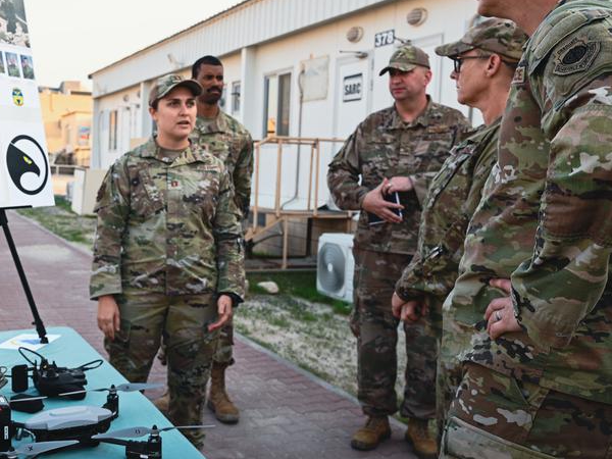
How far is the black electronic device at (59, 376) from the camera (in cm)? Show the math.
Endpoints: (18, 351), (103, 363)
Real size ≈ 31.8 cm
Size in the image = sqrt((103 - 18)^2 + (363 - 351)^2) = 86 px
Focal length ≈ 630 px
Depth = focal length * real size / size in the image = 630 * 31.8 / 86 = 233.0 cm
